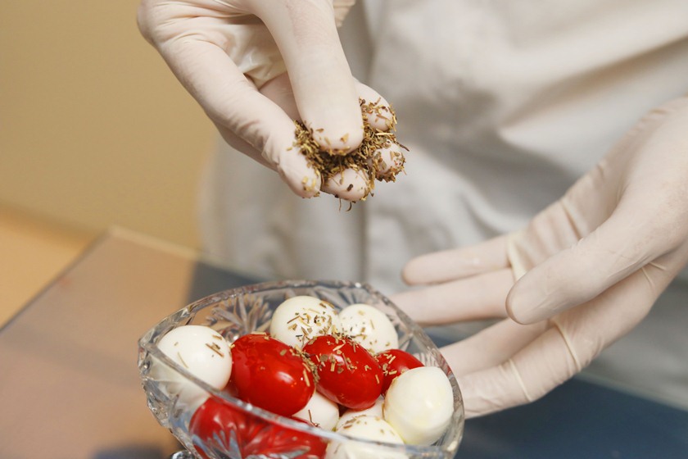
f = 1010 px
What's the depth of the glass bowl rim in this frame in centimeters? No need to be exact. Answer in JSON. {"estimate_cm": 33}
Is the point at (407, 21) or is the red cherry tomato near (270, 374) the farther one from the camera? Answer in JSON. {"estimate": "point at (407, 21)"}
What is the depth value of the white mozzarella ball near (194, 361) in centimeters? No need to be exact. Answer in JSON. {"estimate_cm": 35}
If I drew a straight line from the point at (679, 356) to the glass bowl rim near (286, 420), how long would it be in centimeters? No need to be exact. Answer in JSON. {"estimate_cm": 27}
